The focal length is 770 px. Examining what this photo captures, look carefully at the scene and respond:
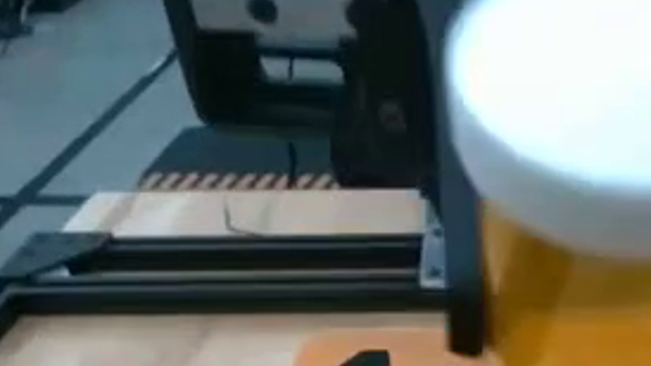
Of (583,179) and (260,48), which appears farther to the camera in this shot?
(260,48)

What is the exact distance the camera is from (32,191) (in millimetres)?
2664

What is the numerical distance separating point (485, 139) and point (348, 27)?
10.8 centimetres

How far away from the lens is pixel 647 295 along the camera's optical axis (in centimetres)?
5.2

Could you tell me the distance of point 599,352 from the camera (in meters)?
0.06

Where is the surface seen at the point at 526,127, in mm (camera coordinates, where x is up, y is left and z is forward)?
(4, -13, 47)

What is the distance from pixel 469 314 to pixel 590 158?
0.105 feet

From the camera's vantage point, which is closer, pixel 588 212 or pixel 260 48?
pixel 588 212

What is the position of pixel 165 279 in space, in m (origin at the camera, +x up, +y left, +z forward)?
(-0.068, 0.108, 0.565)

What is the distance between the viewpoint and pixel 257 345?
509mm

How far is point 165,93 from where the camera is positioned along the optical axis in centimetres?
334.8

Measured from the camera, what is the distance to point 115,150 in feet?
9.45

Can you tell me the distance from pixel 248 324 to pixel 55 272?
0.15m

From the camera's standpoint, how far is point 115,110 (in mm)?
3234

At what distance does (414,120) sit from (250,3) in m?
0.04

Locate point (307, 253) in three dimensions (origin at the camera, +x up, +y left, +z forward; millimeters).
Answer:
(-52, 11, 575)

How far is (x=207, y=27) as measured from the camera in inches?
6.43

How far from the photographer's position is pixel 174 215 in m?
0.68

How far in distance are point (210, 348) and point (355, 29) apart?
40.7 cm

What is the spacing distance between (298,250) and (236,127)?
40.6 cm
